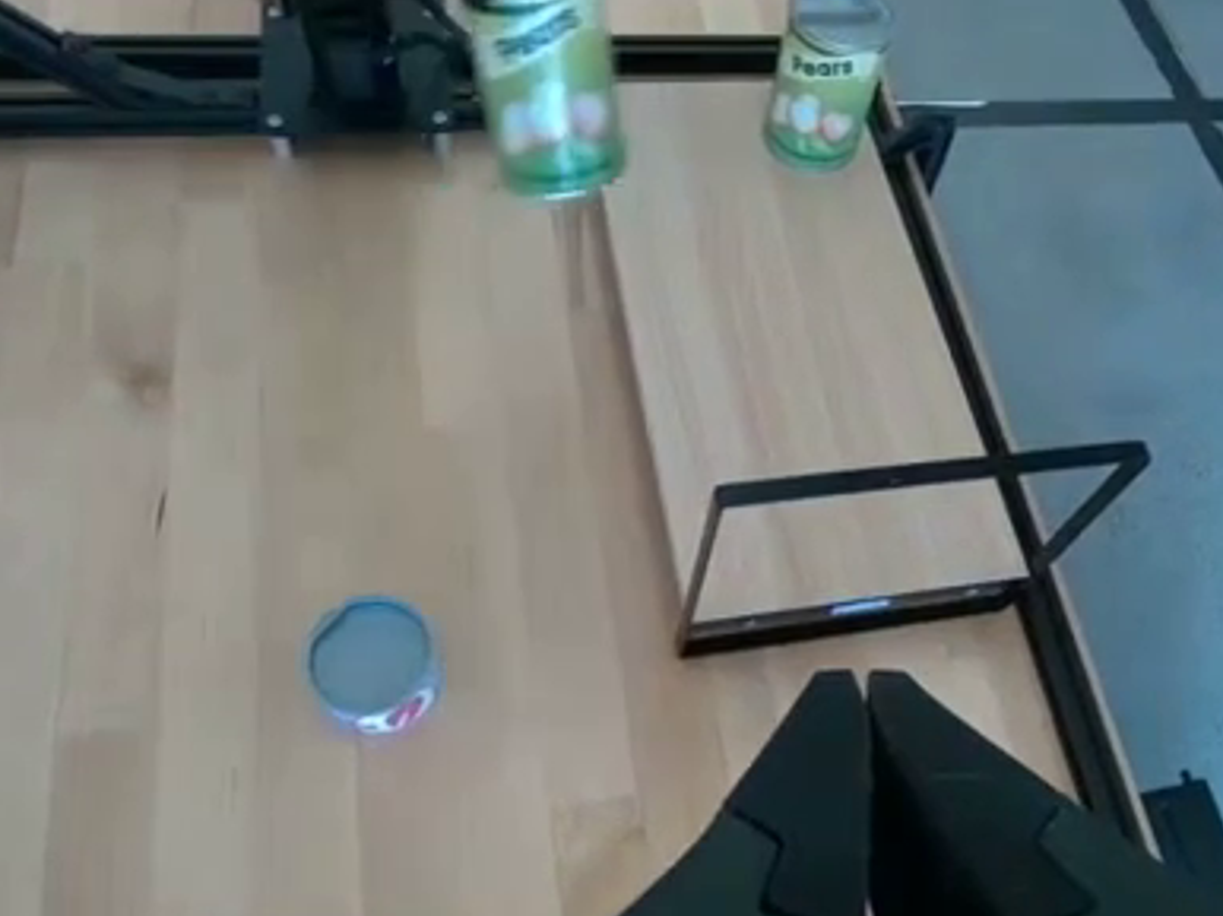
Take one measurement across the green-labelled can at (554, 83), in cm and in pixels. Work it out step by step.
Real size ≈ 6.4 cm
Edges: (481, 94), (613, 76)
Size in pixels = √((613 − 481)² + (94 − 76)²) = 133 px
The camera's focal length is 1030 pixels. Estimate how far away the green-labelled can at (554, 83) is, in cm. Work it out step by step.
Depth = focal length × real size ÷ size in pixels = 1030 × 6.4 ÷ 133 = 49.6 cm
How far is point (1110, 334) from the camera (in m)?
1.900
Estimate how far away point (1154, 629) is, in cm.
161.3
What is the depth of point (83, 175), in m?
0.666
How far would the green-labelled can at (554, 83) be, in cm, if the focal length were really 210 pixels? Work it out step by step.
Depth = focal length × real size ÷ size in pixels = 210 × 6.4 ÷ 133 = 10.1 cm
